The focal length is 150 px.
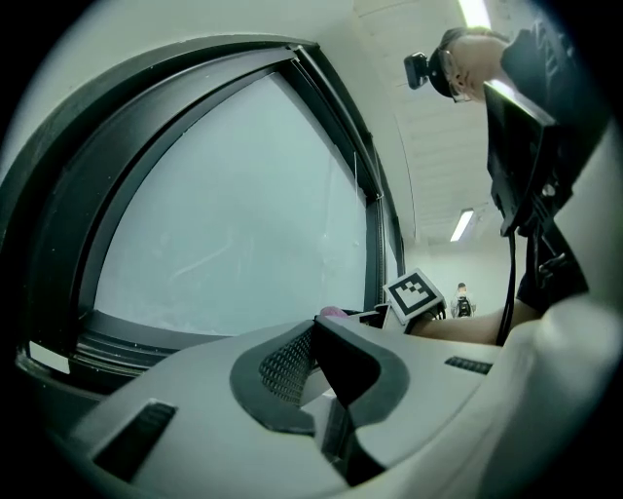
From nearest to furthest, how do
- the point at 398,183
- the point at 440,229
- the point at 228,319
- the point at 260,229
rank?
the point at 228,319 → the point at 260,229 → the point at 398,183 → the point at 440,229

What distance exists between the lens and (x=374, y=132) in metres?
1.178

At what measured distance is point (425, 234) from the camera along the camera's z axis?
8.927 ft

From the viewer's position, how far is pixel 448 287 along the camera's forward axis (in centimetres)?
225.8

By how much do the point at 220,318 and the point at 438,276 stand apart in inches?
137.97

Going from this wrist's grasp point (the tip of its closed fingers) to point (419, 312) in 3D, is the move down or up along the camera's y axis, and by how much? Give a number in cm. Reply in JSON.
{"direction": "down", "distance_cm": 2.7}

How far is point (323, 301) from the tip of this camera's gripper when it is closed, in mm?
289

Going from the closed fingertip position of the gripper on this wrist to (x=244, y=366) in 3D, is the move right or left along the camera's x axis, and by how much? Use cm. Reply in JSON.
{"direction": "left", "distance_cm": 3.7}

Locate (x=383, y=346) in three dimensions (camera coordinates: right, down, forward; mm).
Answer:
(36, 51, 64)

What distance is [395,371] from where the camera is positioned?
0.045 m

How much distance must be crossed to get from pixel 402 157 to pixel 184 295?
201.7cm

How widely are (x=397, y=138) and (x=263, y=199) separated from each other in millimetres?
1706

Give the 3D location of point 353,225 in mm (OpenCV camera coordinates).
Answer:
(179, -106, 633)

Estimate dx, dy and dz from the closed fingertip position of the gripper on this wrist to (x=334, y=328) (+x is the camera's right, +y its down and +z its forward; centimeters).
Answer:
(0.6, -0.2, -2.2)

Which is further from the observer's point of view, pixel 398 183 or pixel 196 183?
pixel 398 183

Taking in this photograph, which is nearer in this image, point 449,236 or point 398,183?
point 398,183

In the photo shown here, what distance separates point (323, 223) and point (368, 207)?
53.4 cm

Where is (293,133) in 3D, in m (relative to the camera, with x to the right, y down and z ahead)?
(-0.056, -0.328, 0.347)

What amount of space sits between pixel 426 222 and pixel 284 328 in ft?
10.760

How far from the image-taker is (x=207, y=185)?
6.90 inches

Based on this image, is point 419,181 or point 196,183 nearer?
point 196,183

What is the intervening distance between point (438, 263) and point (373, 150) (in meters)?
2.802

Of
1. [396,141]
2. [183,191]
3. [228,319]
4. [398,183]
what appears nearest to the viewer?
[183,191]

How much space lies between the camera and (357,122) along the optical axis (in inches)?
41.76

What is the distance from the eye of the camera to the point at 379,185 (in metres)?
0.786

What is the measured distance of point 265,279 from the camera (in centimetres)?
24.5

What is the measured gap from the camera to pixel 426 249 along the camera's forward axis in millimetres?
2711
